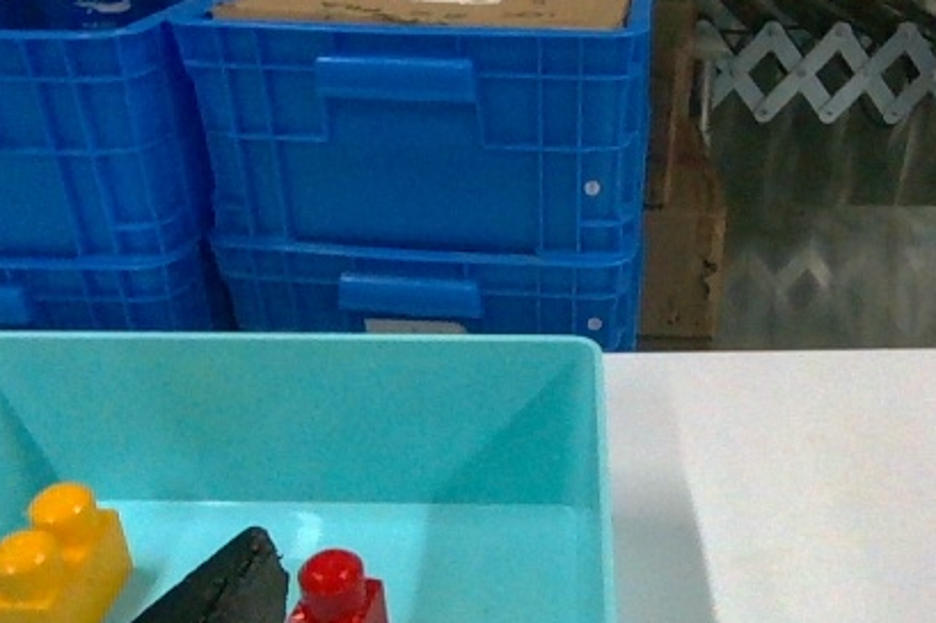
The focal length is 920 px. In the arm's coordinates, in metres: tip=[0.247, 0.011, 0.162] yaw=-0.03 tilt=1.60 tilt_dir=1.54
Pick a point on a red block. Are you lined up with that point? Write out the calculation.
Red block: pixel (332, 617)
Going straight down, the gripper lands: below the picture
Gap right in the picture ≈ -0.104 m
Gap up in the picture ≈ 0.185 m
Picture right, in the arm's axes = (cos(yaw), sin(yaw)) = (cos(-0.03), sin(-0.03)) = (1.000, -0.030)
Picture up, in the arm's axes = (-sin(yaw), cos(yaw)) = (0.030, 1.000)
Move = gap right × picture right + gap up × picture up = -0.104 × (1.000, -0.030) + 0.185 × (0.030, 1.000) = (-0.098, 0.188) m
Goal = tip + move = (0.247, 0.011) + (-0.098, 0.188) = (0.149, 0.199) m
Length of the move = √((-0.098)² + 0.188²) = 0.212 m
Lined up (within 0.02 m)? 0.212 ≥ 0.02, so no
